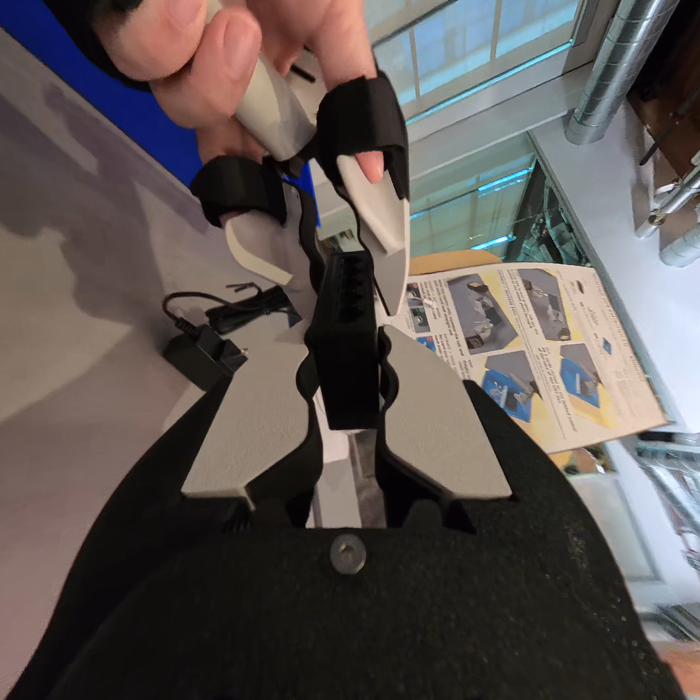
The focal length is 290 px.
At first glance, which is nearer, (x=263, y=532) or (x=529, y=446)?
(x=263, y=532)

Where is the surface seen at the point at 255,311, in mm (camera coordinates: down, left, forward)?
(-35, 86, 267)

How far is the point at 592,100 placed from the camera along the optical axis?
7.815 feet

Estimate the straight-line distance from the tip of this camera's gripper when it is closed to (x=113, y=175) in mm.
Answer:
244

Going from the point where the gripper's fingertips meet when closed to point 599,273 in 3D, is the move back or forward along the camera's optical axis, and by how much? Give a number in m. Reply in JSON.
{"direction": "forward", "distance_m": 2.340}

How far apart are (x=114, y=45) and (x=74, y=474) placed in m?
0.192

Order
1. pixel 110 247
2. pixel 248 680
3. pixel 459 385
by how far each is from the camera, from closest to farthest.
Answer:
1. pixel 248 680
2. pixel 459 385
3. pixel 110 247

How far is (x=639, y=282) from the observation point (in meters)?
2.320

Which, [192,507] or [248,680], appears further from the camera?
[192,507]

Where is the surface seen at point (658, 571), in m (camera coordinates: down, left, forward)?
(2.170, -3.016, 2.873)

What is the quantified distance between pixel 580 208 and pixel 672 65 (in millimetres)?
1342

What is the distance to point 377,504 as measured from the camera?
2843 millimetres

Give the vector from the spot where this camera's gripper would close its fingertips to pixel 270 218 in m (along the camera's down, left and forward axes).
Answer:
(-0.055, 0.039, 0.004)

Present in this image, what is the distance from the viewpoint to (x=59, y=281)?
0.178 metres

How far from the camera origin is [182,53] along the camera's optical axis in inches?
3.75

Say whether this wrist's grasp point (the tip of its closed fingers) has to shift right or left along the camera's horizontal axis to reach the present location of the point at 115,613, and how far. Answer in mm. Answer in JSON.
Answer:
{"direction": "left", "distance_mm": 33}

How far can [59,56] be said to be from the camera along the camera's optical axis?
0.661 feet

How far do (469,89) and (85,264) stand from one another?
3.826 metres

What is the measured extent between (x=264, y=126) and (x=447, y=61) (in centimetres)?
355.4

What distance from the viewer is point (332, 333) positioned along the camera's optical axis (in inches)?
4.11

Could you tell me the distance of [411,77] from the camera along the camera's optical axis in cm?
263.7

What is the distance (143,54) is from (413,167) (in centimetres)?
358.4

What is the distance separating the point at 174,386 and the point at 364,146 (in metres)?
0.218

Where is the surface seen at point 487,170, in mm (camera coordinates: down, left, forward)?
(-1988, -1528, 3252)

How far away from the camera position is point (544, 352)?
0.425 meters

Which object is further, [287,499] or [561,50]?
[561,50]

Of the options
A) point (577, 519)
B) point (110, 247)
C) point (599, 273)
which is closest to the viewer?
point (577, 519)
